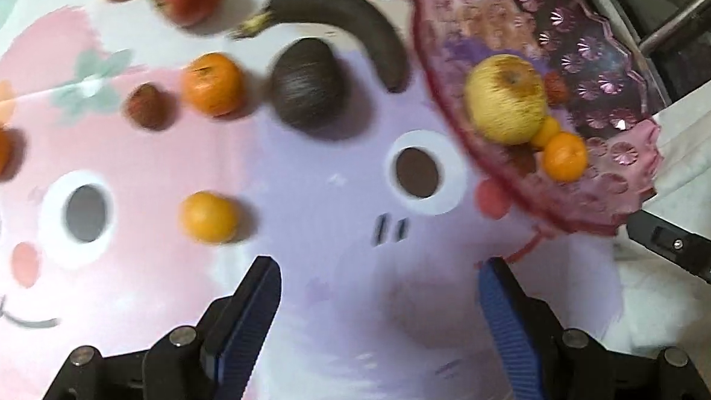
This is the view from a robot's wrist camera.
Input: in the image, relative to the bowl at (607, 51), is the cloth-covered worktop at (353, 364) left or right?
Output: left
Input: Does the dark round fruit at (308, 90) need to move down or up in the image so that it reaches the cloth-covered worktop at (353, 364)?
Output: down
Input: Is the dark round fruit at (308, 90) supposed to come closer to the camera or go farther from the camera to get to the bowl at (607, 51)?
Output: farther
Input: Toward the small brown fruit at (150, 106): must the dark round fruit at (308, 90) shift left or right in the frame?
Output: left
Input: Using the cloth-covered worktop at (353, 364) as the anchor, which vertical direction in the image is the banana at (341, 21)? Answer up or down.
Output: up
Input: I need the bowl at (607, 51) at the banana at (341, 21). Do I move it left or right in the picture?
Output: left
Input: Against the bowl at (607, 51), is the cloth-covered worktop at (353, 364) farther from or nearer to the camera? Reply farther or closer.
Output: closer
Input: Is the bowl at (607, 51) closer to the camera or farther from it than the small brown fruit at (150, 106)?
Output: farther
